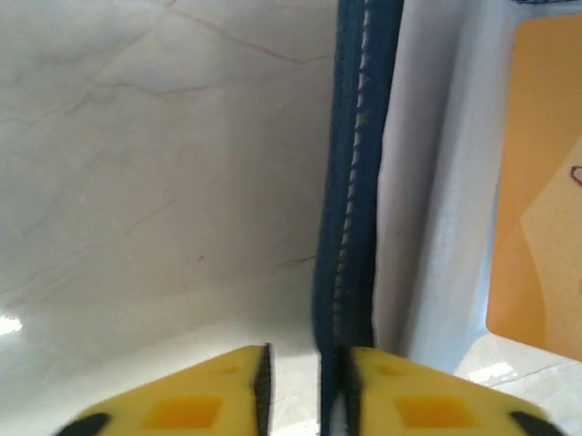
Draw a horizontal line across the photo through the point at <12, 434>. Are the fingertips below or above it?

In the photo, the fingertips are above the point at <12, 434>.

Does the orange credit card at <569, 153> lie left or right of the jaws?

Right!

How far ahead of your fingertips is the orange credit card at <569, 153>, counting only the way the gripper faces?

Still 1.0 inches.

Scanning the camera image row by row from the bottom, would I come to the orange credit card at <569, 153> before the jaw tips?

No.

